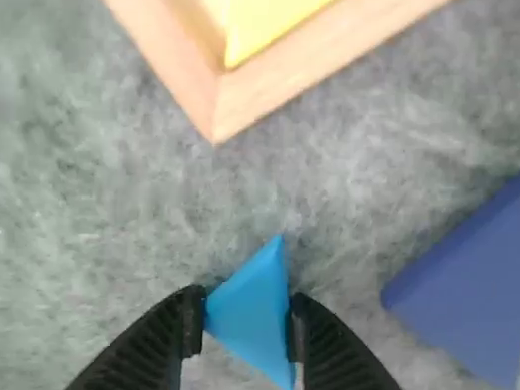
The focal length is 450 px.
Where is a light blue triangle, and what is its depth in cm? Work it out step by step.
Position in the image: (256, 318)
Opposite edges: (205, 318), (289, 312)
Span in pixels = √((289 − 205)² + (318 − 312)²) = 84 px
Actual span ≈ 2.2 cm
Distance from the camera = focal length × actual span ÷ span in pixels = 450 × 2.2 ÷ 84 = 11.8 cm
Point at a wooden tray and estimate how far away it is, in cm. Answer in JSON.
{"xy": [265, 83], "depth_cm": 9.1}
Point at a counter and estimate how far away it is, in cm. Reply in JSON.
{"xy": [35, 193], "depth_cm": 11.6}
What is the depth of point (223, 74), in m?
0.09
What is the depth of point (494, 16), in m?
0.09
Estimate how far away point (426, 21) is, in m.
0.09
